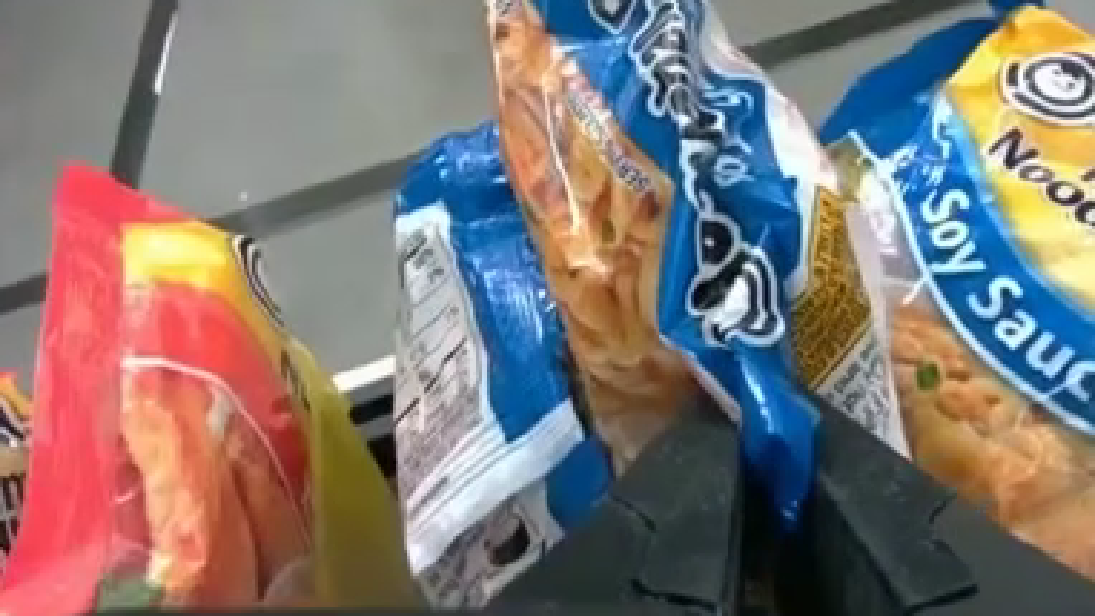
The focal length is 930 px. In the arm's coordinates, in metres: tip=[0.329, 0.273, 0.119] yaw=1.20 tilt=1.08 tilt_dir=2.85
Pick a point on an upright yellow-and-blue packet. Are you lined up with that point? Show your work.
Upright yellow-and-blue packet: pixel (634, 222)
Where the gripper would land, going straight down: (753, 417)
Error right in the image ≈ -0.011 m
Error up in the image ≈ 0.018 m
Image right, in the arm's axes = (cos(yaw), sin(yaw)) = (cos(1.20), sin(1.20)) = (0.362, 0.932)
Image up, in the arm's axes = (-sin(yaw), cos(yaw)) = (-0.932, 0.362)
Move = error right × image right + error up × image up = -0.011 × (0.362, 0.932) + 0.018 × (-0.932, 0.362) = (-0.021, -0.004) m
Goal = tip + move = (0.329, 0.273) + (-0.021, -0.004) = (0.308, 0.269) m
Length of the move = √((-0.021)² + (-0.004)²) = 0.021 m
Lined up (within 0.02 m)? 0.021 ≥ 0.02, so no
